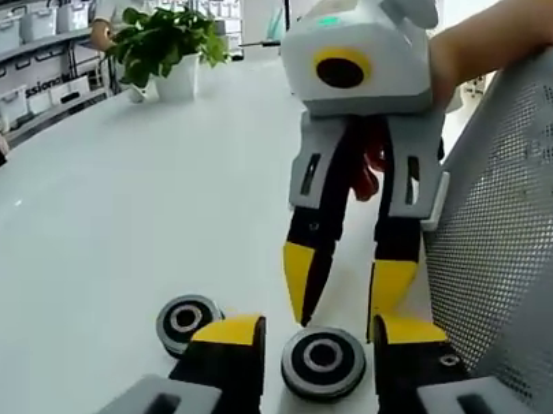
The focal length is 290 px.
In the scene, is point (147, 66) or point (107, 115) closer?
point (147, 66)

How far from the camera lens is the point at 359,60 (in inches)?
4.42

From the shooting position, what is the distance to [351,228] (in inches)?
9.37

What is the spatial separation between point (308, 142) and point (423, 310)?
0.430ft

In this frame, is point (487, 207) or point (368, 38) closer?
point (368, 38)

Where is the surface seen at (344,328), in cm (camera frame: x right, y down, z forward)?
(3.8, 7.4, 16.1)

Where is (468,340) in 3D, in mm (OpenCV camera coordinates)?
(114, 88, 137)

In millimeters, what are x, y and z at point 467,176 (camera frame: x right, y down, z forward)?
(159, -24, 204)

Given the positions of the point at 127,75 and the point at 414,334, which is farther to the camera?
the point at 127,75

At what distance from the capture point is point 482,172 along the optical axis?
187 millimetres

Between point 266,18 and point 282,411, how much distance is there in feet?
19.470

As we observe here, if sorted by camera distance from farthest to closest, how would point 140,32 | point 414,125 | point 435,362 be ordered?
point 140,32, point 414,125, point 435,362

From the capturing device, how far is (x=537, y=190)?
0.130m

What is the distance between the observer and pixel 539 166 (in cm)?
13.1

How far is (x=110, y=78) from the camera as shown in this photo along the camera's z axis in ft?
4.460

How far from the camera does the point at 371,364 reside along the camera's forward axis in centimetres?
13.8

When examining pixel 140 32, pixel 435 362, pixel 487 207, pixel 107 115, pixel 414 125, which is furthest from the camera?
pixel 107 115

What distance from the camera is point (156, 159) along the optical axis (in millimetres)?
409

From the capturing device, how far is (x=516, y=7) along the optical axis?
0.126 m

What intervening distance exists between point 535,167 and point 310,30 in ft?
0.558

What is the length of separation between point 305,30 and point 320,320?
16.0cm

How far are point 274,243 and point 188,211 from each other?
0.105m

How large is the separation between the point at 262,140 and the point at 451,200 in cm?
28.6
